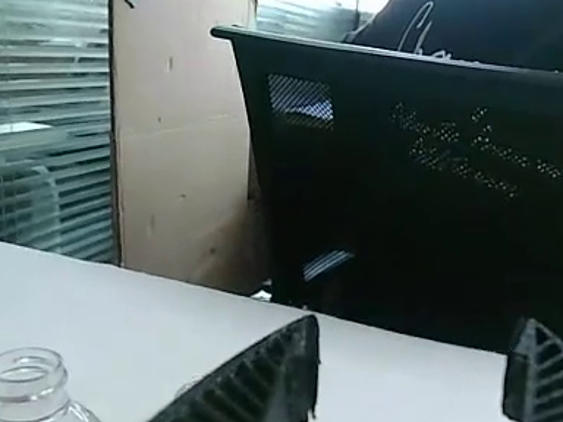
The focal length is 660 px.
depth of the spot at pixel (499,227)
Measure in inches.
About 23.8 in.
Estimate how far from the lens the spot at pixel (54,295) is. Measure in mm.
About 521 mm.
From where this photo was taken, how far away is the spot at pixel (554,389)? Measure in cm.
About 10.3 cm.
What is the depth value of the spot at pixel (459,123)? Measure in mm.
About 573 mm.
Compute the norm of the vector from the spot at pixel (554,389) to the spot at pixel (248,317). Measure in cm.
About 41.0 cm.
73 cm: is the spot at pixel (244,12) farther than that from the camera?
Yes.
